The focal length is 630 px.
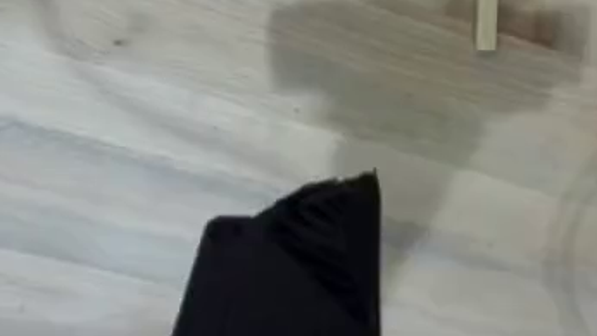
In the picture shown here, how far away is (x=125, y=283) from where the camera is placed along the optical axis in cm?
44.0

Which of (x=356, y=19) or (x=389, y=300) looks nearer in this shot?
(x=356, y=19)

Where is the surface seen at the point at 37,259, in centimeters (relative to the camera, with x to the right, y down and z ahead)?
(-16.6, 5.8, 43.4)

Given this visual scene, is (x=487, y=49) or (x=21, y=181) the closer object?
(x=487, y=49)

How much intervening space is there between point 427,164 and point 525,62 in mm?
89

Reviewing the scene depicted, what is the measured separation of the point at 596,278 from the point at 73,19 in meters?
0.382

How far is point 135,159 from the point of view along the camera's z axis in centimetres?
40.5

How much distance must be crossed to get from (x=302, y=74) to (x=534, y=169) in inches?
6.48

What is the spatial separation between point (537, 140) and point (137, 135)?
0.252 meters

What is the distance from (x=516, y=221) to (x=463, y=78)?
110mm

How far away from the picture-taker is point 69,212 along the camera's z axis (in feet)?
1.379

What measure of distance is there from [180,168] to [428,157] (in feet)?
0.516

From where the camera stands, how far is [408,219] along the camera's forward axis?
41.7 cm

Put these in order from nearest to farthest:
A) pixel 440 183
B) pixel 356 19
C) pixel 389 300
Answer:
1. pixel 356 19
2. pixel 440 183
3. pixel 389 300

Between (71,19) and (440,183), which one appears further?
(440,183)

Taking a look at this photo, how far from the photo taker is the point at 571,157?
396 mm

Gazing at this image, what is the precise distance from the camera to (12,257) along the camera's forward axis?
1.424 ft

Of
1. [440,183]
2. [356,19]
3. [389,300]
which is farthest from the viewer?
[389,300]

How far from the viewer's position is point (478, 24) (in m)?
0.365

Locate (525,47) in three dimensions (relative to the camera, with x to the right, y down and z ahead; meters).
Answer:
(0.139, -0.074, 0.370)

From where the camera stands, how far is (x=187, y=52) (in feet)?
1.242

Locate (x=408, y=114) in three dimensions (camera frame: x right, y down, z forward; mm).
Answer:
(69, -34, 389)

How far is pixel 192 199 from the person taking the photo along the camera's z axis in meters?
0.415
